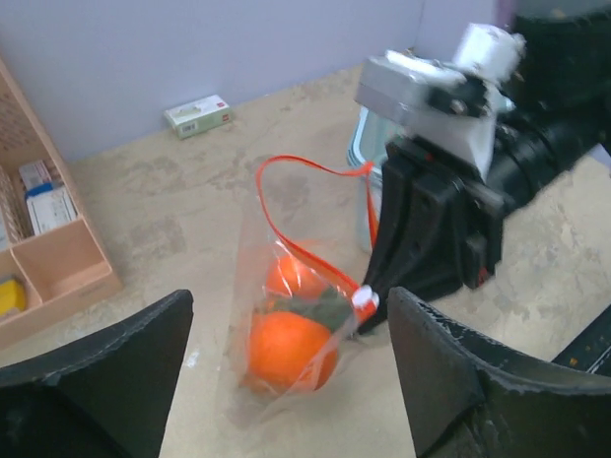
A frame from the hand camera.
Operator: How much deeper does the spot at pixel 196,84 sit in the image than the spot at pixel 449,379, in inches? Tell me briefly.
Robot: Estimated 25.5 inches.
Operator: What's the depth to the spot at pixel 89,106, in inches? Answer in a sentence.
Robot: I'd say 25.6 inches.
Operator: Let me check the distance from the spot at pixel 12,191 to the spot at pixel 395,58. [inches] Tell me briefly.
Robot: Roughly 25.4 inches in a straight line.
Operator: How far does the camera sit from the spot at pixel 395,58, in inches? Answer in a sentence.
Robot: It's about 7.0 inches away.
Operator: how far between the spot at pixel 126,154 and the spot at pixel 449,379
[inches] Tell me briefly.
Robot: roughly 28.5 inches
